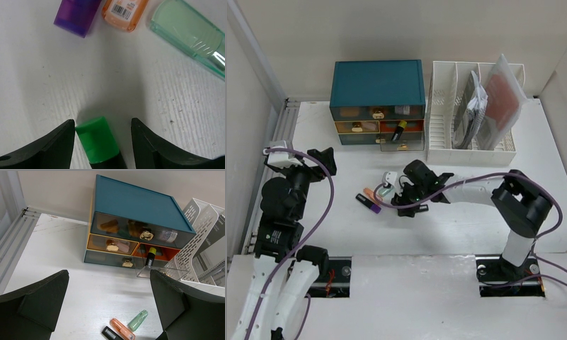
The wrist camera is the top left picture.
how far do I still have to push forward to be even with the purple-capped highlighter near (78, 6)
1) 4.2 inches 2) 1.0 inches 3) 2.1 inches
3
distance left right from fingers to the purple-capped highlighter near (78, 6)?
left: 0.7 inches
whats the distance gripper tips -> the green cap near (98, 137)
0.5 inches
